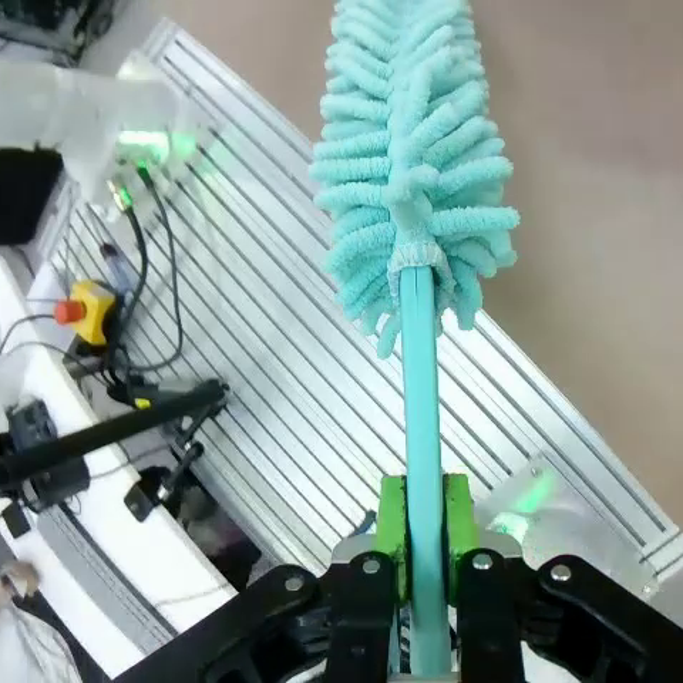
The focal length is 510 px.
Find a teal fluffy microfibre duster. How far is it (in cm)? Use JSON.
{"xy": [410, 167], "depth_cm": 14.1}
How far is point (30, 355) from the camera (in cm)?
66.8
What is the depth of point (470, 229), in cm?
14.3
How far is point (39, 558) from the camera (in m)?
0.841
